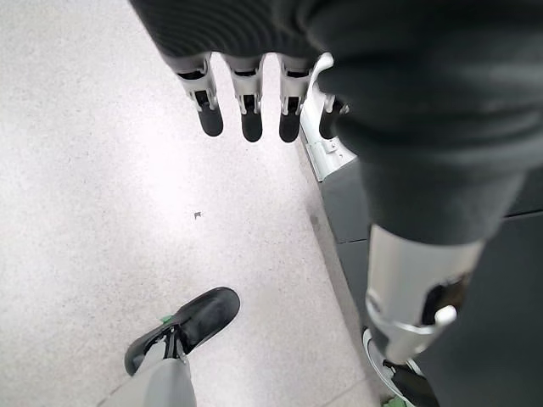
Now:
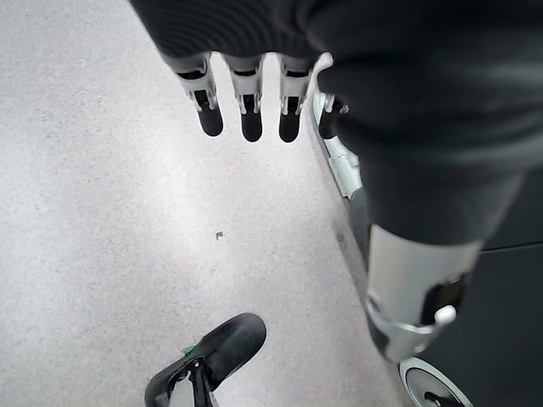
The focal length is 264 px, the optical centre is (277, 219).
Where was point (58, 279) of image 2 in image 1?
[42, 252]
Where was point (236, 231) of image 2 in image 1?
[214, 211]
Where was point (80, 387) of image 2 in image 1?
[64, 350]
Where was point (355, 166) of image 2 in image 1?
[329, 153]
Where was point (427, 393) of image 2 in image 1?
[384, 361]
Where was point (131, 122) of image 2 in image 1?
[111, 103]
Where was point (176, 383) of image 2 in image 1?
[152, 346]
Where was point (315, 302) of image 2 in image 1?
[287, 278]
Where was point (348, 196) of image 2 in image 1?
[322, 181]
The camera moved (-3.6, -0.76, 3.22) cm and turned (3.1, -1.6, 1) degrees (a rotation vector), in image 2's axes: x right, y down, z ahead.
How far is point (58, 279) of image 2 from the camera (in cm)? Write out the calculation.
In image 1: (42, 252)
Lens distortion: small
Corrected for the turn = (42, 252) rotated by (-3.1, 1.6, -1) degrees = (54, 270)
Parallax in y = 270 − 279 = -9 px, too small to triangulate
Estimated depth ≈ 42.5 cm
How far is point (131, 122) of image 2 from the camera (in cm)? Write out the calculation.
In image 1: (111, 103)
Lens distortion: small
Corrected for the turn = (111, 103) rotated by (-3.1, 1.6, -1) degrees = (123, 124)
Parallax in x = 123 − 131 = -8 px, too small to triangulate
Estimated depth ≈ 52.5 cm
